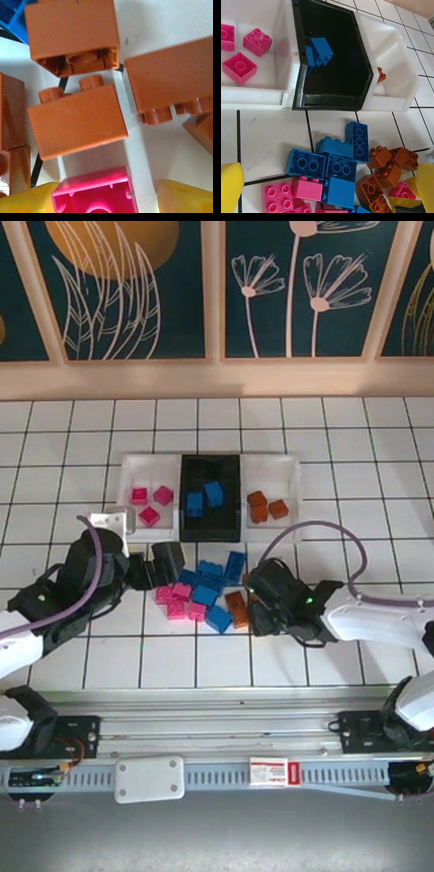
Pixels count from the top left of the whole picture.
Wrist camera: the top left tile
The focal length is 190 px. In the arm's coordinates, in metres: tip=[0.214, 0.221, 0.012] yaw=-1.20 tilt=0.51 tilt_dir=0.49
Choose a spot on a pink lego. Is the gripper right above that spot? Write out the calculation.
Pink lego: at (95, 208)
Where the gripper would land: (109, 191)
Error right in the picture ≈ -0.004 m
Error up in the picture ≈ -0.002 m
Picture right, in the arm's axes = (cos(yaw), sin(yaw)) = (cos(-1.20), sin(-1.20)) = (0.362, -0.932)
Picture up, in the arm's axes = (-sin(yaw), cos(yaw)) = (0.932, 0.362)
Move = error right × picture right + error up × picture up = -0.004 × (0.362, -0.932) + (-0.002) × (0.932, 0.362) = (-0.003, 0.003) m
Goal = tip + move = (0.214, 0.221) + (-0.003, 0.003) = (0.211, 0.224) m
Distance to move = √((-0.003)² + 0.003²) = 0.004 m
Lined up (within 0.02 m)? 0.004 < 0.02, so yes
